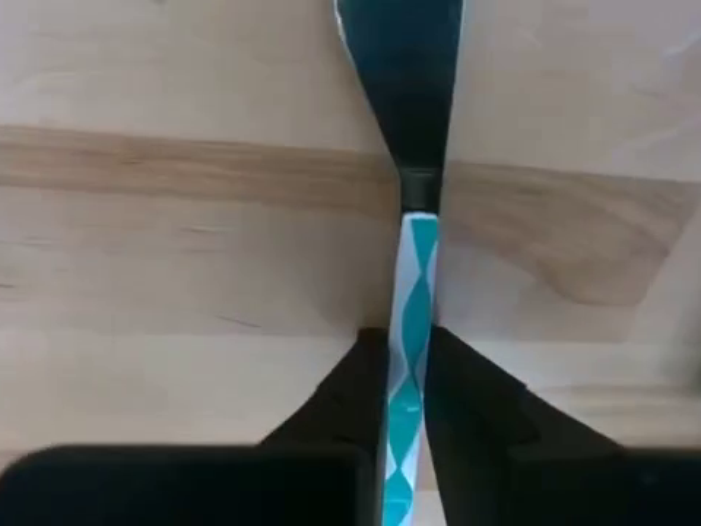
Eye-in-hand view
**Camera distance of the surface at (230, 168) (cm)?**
7.9 cm

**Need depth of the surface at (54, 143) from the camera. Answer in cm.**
7.3 cm

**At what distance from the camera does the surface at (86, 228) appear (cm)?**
8.2 cm

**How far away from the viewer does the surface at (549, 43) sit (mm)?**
74 mm

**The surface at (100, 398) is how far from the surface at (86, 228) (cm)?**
4.4 cm

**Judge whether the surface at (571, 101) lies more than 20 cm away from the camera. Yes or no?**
no

